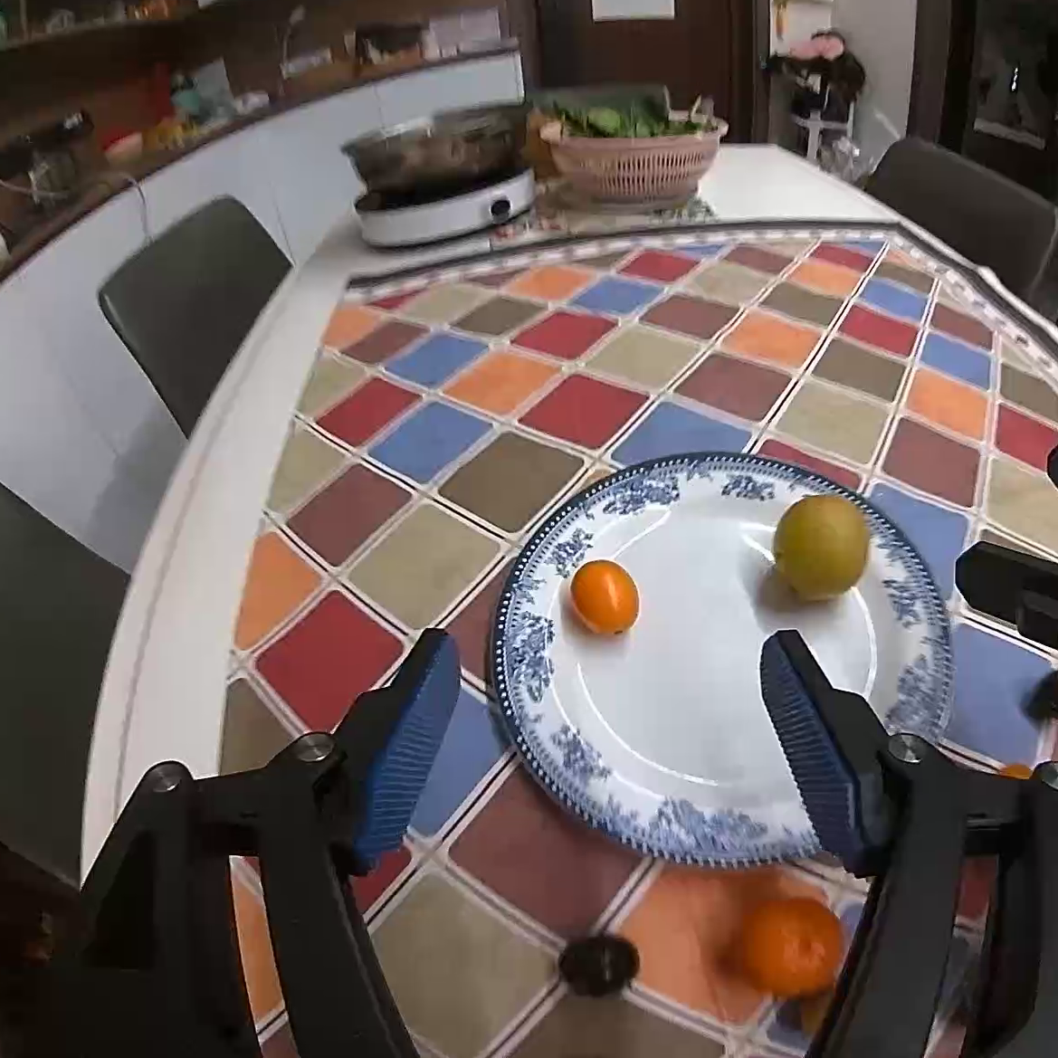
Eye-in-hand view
does moving the small orange fruit at (604, 590) to the pink basket at (663, 169) mean bringing it closer to the camera or farther from the camera? Answer: farther
Which way in the image, up or down, should the robot move the blue-and-white patterned plate at (649, 733) to put it at the pink basket at (663, 169)? Answer: up
Taking the small orange fruit at (604, 590) as the starting point, is the pink basket at (663, 169) up or down in the frame? Answer: up
